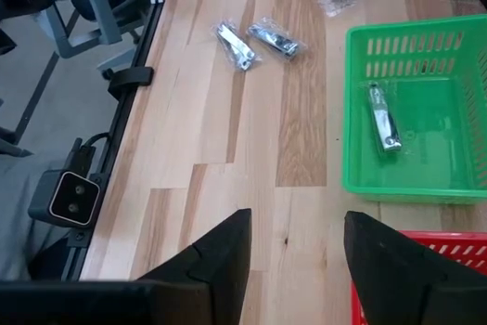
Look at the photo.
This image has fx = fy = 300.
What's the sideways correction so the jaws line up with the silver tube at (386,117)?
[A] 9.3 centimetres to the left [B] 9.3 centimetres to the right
[B] 9.3 centimetres to the right
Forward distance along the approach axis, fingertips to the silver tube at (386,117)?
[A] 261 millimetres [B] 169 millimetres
[B] 169 millimetres
